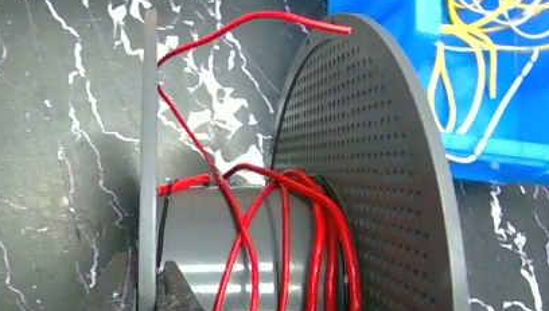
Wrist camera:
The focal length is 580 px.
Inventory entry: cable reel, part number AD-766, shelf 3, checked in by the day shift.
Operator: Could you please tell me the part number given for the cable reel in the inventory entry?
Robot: The part number given for the cable reel is AD-766.
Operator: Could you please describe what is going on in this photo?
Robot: A large grey spool with a perforated flange sits in the middle of the view, with red cord wound loosely around its core and one end sticking out over the top. Behind it is a dark surface with white marble-like veins. At the upper right is a bright blue item with yellow and white strands on it.
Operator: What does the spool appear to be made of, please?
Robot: Grey plastic, it seems.
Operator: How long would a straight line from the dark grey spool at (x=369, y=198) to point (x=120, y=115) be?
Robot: Straight line: 18.6 cm.
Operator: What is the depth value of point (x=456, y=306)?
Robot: Maybe 12.7 cm.
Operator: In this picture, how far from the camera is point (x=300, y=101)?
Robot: It's 22.0 cm away.
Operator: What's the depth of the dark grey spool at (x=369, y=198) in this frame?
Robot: Roughly 16.8 cm.
